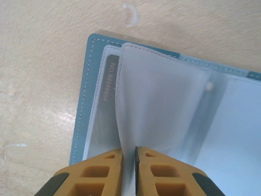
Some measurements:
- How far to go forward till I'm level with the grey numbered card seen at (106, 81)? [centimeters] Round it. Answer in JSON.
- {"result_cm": 3}
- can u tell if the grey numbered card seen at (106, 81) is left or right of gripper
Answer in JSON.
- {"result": "left"}
